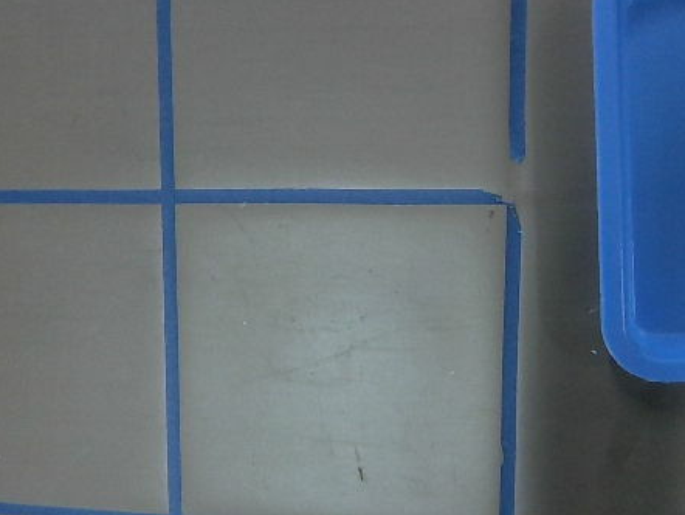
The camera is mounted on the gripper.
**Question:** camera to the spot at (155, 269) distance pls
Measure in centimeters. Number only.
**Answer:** 52.5

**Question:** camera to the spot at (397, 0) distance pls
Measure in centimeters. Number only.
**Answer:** 47.3

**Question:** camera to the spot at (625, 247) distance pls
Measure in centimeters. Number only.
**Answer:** 44.6

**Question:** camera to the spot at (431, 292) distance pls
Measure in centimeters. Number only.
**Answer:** 48.4

